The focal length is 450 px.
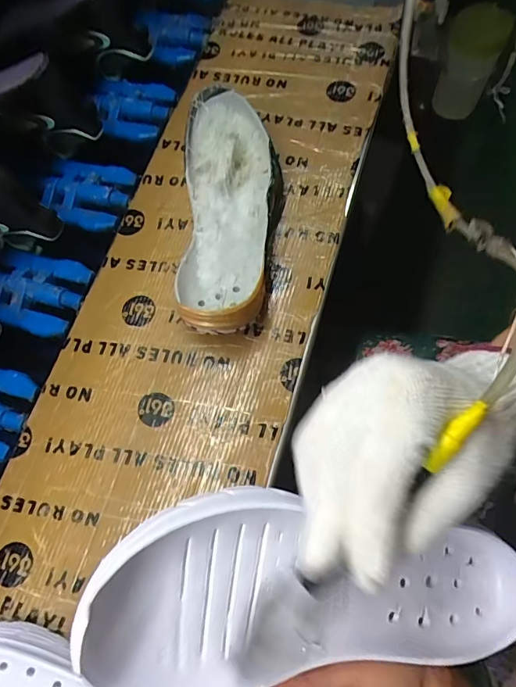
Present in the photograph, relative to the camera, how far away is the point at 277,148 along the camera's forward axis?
0.505 metres

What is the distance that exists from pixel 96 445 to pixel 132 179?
0.334 meters

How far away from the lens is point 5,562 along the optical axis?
1.222ft

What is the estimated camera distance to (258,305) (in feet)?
1.315

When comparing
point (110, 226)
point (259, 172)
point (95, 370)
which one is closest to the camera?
point (95, 370)

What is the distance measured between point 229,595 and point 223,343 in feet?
0.758

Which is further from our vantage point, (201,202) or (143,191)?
(143,191)

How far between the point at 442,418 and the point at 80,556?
321 mm

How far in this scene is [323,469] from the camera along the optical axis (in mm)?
213

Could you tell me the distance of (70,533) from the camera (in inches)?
14.88

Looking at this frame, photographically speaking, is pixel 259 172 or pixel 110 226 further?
pixel 110 226

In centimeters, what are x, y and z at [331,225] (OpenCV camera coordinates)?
(7.6, -12.2, 46.3)

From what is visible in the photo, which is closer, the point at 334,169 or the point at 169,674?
the point at 169,674

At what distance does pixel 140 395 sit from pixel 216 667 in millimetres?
235

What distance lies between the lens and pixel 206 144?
462 millimetres

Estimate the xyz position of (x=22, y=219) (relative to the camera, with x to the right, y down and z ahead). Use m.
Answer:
(-0.251, -0.132, 0.471)

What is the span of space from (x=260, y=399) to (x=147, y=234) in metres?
0.219

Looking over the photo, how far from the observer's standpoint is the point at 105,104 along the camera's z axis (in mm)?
594

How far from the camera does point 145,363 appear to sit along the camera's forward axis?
0.424 metres

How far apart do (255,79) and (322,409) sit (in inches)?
18.50

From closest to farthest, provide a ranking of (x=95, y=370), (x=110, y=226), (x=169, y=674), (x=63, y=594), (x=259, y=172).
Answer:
(x=169, y=674) < (x=63, y=594) < (x=95, y=370) < (x=259, y=172) < (x=110, y=226)

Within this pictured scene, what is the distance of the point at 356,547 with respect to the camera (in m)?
0.195

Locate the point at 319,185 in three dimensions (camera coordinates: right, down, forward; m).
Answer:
(0.066, -0.169, 0.478)
